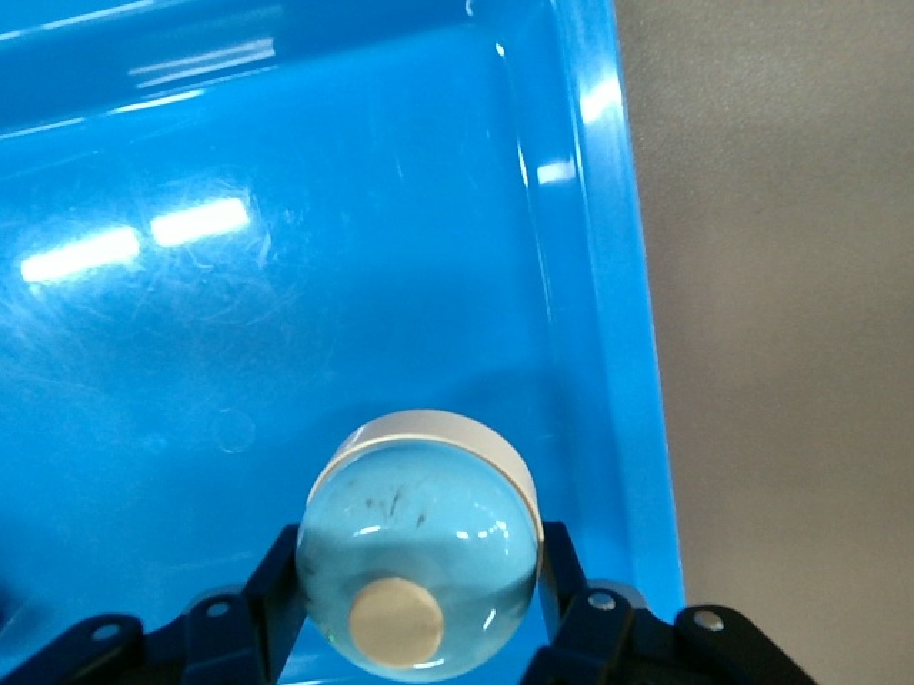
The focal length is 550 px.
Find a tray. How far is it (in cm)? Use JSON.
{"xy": [614, 286], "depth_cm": 14.5}
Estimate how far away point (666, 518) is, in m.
0.160
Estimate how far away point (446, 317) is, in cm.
17.7
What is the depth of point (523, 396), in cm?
18.2
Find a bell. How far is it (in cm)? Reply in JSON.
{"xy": [420, 552], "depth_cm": 11.6}
